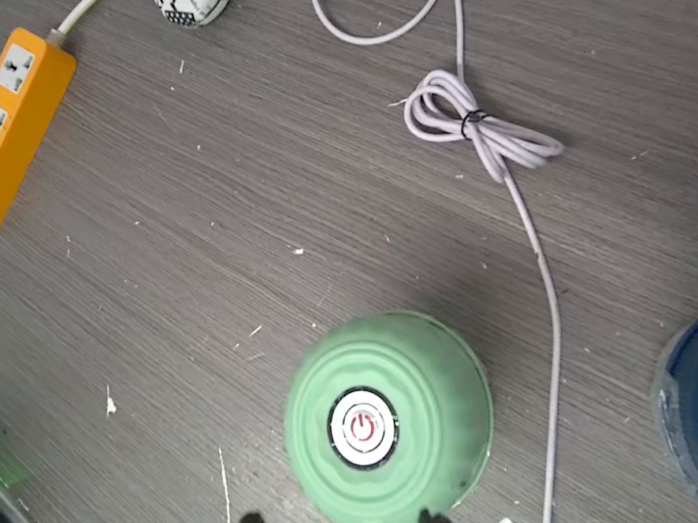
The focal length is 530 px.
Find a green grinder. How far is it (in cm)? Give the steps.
Pixel: (387, 412)
Edge pixels: (286, 422), (492, 422)
Size in pixels = 492 − 286 = 206 px
Actual size ≈ 8.5 cm
Distance from the camera = focal length × actual size / size in pixels = 530 × 8.5 / 206 = 21.9 cm
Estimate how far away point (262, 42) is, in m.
0.40
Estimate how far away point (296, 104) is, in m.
0.38
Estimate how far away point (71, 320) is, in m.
0.42
